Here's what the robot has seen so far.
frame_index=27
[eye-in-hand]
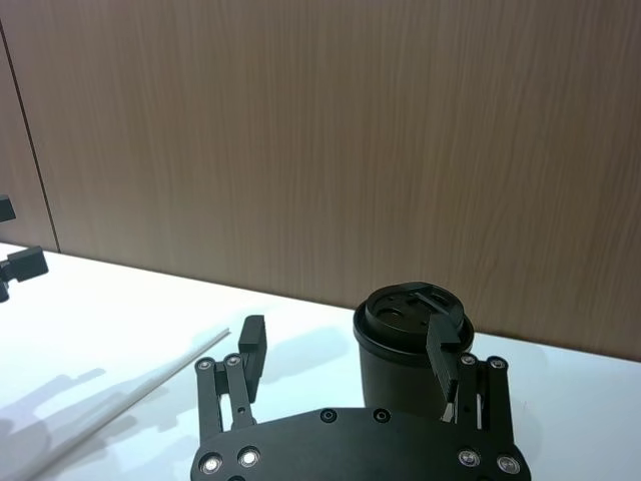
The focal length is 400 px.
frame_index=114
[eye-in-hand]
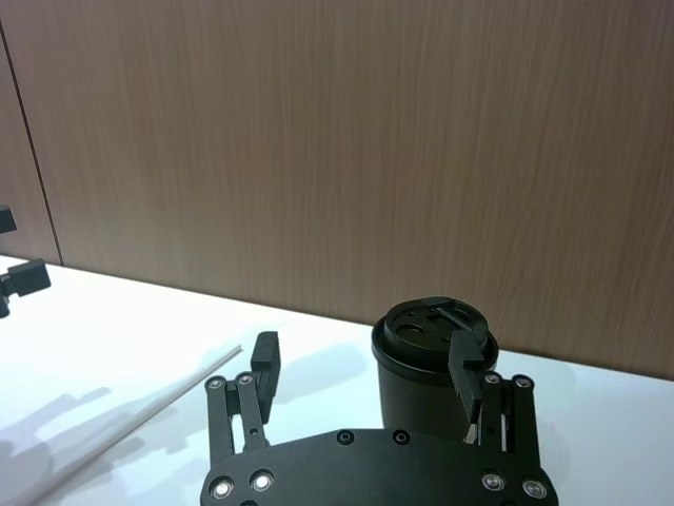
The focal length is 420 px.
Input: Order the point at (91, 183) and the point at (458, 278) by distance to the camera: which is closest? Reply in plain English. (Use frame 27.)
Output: The point at (458, 278) is closer.
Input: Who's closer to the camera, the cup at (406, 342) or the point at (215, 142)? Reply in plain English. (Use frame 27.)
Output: Should be the cup at (406, 342).
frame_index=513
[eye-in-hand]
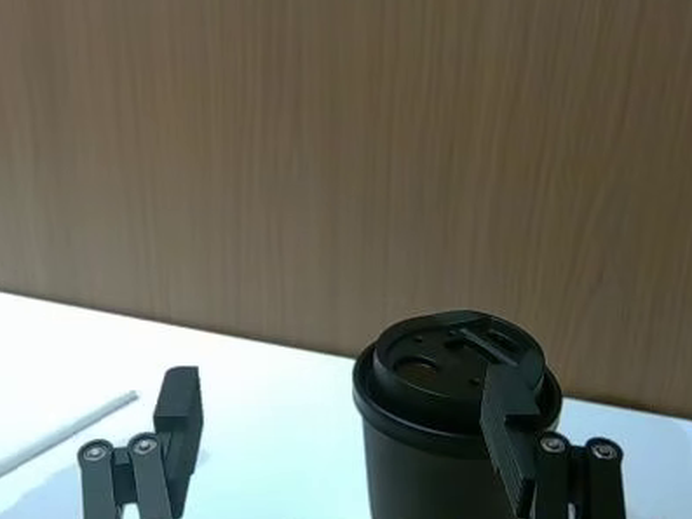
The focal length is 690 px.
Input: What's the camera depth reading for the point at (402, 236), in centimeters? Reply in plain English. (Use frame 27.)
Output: The depth is 44.1 centimeters.
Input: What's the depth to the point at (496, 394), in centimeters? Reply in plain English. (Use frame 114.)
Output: 14.1 centimeters or so.
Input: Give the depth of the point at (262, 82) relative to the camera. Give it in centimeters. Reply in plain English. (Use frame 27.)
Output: Estimated at 42.6 centimeters.
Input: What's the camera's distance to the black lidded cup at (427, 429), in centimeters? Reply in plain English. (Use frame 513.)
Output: The black lidded cup at (427, 429) sits about 26.9 centimeters away.
